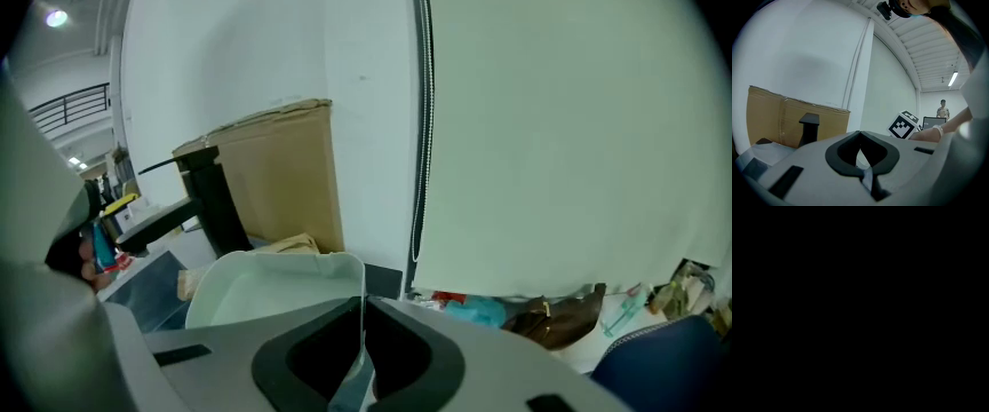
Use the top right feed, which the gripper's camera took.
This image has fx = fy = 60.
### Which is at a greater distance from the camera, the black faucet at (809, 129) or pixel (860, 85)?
Pixel (860, 85).

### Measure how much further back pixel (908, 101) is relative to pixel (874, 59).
32.6 inches.

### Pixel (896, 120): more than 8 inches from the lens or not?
No.

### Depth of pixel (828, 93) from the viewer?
11.6 inches.

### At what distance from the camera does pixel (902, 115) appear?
5.6 inches.

